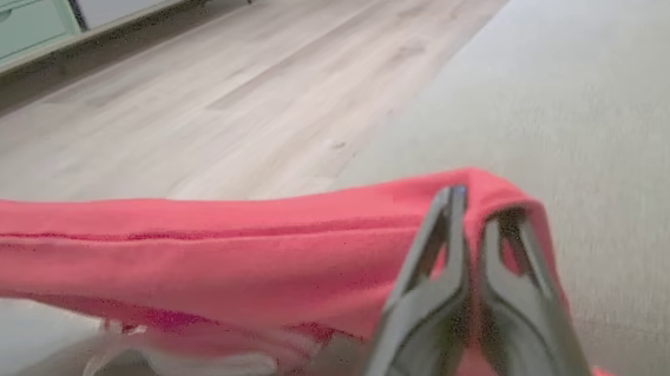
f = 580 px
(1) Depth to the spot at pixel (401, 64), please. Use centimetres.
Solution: about 183.5 cm
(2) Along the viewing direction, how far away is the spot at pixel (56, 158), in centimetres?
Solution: about 176.6 cm
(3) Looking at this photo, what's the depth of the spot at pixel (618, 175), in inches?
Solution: about 17.2 in
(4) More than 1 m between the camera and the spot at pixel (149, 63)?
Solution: yep
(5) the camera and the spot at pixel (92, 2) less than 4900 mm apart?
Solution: yep
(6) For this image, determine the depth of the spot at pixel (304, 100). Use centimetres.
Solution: about 173.3 cm
